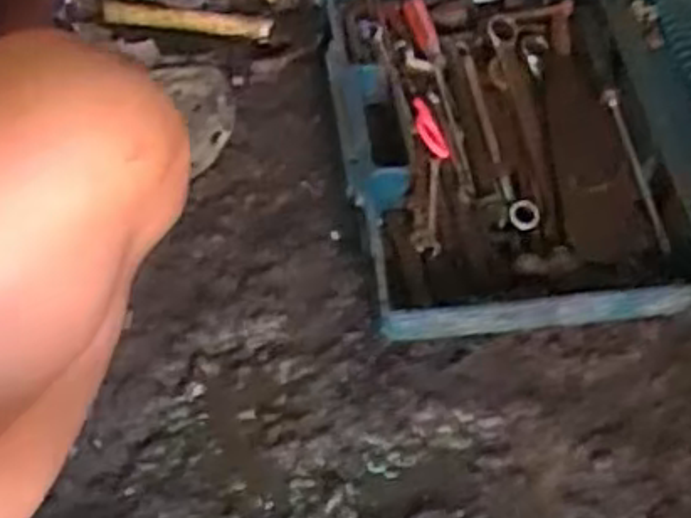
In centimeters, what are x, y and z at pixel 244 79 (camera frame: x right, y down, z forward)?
(-10.1, -18.0, 104.0)

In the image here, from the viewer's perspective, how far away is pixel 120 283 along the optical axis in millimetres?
459

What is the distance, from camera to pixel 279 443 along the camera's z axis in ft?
2.810

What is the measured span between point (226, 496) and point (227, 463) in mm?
31

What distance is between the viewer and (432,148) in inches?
38.15

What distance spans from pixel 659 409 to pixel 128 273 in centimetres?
57.4

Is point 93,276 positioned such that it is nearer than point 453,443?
Yes

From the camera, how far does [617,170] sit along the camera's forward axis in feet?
3.203

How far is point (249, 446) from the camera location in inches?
33.64

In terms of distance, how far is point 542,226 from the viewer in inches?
37.01

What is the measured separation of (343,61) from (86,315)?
58.5cm

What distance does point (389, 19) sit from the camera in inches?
42.03

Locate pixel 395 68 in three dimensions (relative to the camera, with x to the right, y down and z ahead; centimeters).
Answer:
(4.9, -18.5, 100.1)

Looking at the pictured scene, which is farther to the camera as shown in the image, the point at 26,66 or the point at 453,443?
the point at 453,443

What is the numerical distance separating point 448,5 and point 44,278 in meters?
0.735

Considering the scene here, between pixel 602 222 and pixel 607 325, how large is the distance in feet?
0.323

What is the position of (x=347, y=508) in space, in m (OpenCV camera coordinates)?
(0.002, 0.190, 0.828)

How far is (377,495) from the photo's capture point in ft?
2.745

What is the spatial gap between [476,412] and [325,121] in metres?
0.324

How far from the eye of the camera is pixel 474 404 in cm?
88.0
